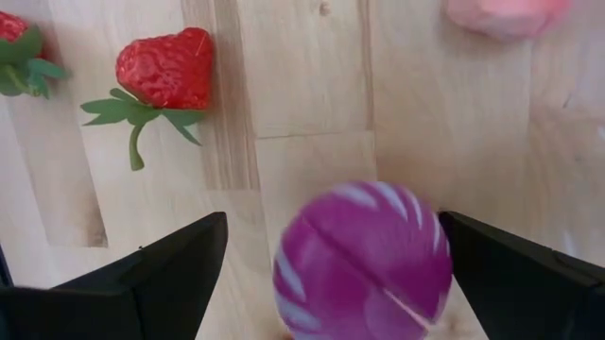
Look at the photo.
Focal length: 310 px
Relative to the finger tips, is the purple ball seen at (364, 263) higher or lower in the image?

lower

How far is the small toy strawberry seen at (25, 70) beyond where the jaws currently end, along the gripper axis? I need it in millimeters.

44 millimetres

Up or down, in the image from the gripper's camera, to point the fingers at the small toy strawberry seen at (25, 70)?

up

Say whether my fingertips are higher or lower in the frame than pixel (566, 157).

lower

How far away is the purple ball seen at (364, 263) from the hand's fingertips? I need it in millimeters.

33 millimetres

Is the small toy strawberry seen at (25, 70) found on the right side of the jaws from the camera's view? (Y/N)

N

